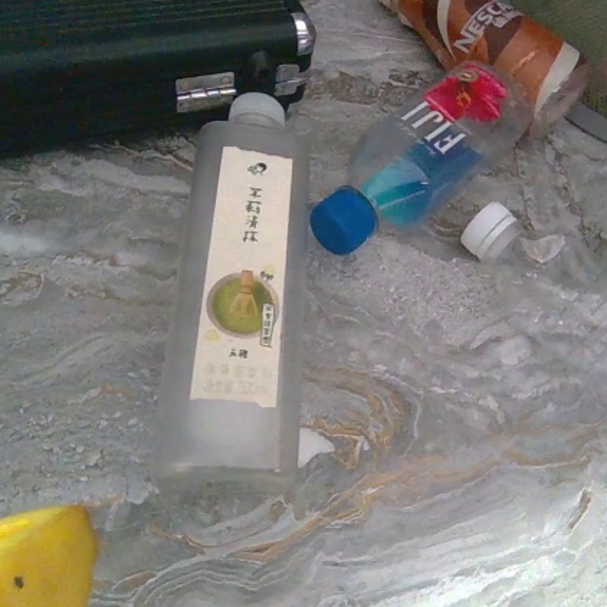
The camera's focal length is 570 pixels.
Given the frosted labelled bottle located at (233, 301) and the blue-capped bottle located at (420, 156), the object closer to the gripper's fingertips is the frosted labelled bottle.
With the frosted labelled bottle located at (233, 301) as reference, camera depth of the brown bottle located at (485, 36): farther.
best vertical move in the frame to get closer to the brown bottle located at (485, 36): up
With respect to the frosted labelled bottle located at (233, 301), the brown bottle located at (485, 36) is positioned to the right in the frame.
